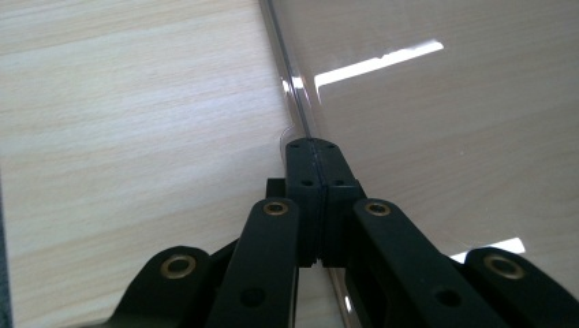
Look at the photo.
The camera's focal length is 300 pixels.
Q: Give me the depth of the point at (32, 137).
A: 11.7 centimeters
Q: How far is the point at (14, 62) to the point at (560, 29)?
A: 24.9 centimeters
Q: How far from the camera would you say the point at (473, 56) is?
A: 13.8 centimeters
